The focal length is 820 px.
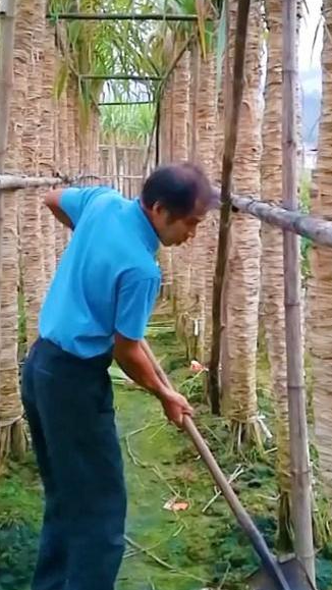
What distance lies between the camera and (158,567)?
2.84m

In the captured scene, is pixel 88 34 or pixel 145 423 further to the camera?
pixel 88 34

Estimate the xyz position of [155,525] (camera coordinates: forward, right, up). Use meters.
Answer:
(3.15, -0.04, -0.85)

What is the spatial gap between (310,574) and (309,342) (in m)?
0.75

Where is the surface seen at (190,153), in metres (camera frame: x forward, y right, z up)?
(5.38, 0.17, 0.94)

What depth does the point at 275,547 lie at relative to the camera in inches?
109

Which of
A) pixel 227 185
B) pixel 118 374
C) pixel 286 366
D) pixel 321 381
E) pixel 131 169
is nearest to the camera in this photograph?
pixel 321 381

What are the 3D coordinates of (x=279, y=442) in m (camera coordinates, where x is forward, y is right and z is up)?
(2.69, 0.37, -0.47)

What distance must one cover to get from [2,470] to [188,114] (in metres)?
3.56

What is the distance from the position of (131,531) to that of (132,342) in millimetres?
1311

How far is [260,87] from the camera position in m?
3.57

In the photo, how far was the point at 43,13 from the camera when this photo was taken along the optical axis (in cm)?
391

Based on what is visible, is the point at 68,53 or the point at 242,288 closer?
the point at 242,288

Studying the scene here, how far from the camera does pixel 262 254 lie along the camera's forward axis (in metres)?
2.79

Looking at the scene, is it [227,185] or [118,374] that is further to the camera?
[118,374]

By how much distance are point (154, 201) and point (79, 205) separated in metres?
0.47

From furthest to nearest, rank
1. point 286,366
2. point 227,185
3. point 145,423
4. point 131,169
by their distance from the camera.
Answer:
point 131,169
point 145,423
point 227,185
point 286,366

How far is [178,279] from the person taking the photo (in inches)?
258

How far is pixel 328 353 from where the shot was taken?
6.17ft

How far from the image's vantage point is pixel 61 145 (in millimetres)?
6704

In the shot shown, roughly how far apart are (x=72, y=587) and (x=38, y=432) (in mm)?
428

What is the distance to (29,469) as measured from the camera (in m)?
3.52

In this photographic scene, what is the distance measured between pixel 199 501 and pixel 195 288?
94.0 inches
